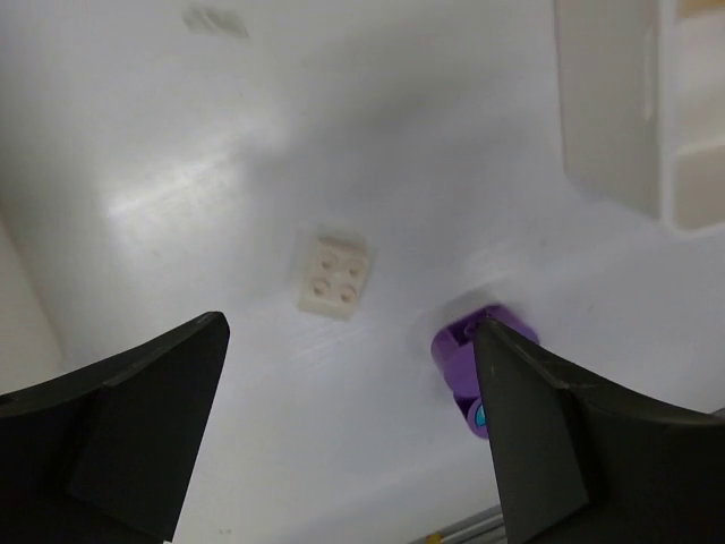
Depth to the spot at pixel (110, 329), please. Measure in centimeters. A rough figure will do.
27 centimeters.

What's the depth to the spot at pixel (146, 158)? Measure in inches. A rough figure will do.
9 inches.

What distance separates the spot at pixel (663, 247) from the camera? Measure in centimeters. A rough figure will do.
30 centimeters.

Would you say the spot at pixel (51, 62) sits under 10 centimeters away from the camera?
No.

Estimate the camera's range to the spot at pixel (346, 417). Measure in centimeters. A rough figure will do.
31 centimeters.

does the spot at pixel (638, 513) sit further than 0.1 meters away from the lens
No.

